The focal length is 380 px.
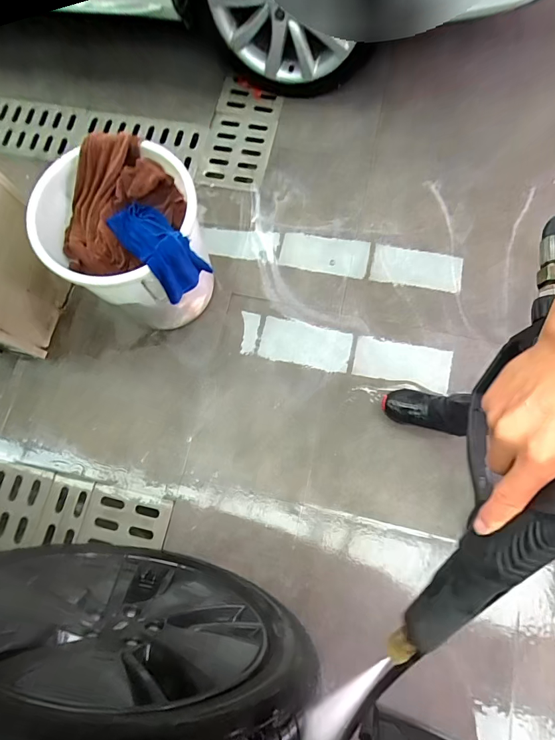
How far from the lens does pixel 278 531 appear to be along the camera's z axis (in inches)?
44.08

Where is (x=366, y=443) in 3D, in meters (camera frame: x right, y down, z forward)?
(0.276, 0.227, 1.168)

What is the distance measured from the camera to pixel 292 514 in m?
1.127

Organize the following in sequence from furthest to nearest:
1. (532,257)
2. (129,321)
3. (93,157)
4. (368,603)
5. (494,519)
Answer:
(532,257)
(129,321)
(368,603)
(93,157)
(494,519)

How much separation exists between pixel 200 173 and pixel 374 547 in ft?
4.826

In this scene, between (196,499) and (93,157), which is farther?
(196,499)

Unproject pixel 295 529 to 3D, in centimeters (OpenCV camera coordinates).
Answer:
(5.2, 47.4, 112.3)

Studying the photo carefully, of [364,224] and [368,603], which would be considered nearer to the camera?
[368,603]

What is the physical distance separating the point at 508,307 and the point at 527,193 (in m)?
0.485

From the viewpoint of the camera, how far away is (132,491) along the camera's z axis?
3.845 ft

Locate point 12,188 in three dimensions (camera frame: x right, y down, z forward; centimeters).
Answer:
(-71.0, -48.7, 101.4)

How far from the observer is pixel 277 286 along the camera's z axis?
1343 millimetres

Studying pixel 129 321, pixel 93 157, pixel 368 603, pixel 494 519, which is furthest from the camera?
pixel 129 321

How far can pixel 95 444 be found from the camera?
118.4 centimetres

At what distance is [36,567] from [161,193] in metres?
0.942

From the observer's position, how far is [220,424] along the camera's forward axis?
1184 millimetres

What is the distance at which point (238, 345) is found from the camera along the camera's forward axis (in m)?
1.302

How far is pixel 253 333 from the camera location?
1.310 metres

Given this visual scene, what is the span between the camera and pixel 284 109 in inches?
58.92

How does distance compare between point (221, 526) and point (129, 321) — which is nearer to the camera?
point (221, 526)

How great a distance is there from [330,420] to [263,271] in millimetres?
576

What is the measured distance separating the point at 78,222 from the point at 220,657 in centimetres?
108.2

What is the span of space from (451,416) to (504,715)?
31.91 inches
